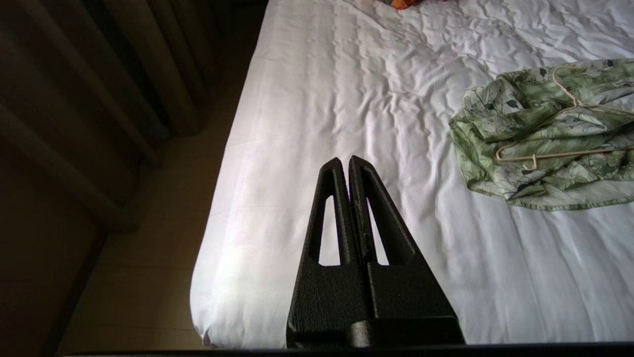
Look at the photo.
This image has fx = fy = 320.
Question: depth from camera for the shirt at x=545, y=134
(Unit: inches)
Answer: 23.6

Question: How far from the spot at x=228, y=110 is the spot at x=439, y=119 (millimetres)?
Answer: 1164

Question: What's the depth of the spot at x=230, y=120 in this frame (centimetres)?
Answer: 154.6

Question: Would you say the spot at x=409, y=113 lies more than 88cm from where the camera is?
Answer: no

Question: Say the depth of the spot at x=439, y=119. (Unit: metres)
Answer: 0.684

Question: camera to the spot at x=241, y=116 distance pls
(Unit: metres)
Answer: 0.723

